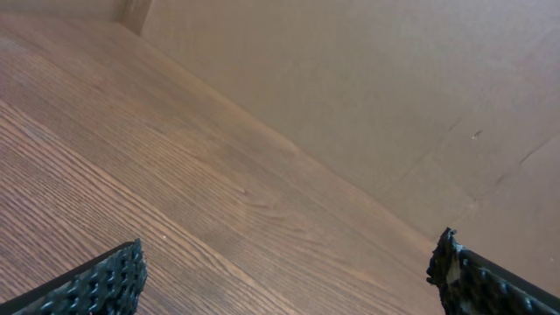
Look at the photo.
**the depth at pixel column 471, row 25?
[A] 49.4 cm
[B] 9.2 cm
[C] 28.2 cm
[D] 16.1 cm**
A

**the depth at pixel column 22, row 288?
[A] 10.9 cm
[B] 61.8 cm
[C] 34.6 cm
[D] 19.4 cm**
D

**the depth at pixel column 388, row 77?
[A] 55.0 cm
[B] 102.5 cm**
A

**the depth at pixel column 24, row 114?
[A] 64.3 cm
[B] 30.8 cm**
B

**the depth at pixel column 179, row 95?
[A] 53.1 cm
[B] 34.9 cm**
A

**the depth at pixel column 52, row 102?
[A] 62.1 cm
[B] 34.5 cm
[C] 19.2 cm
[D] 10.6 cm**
B

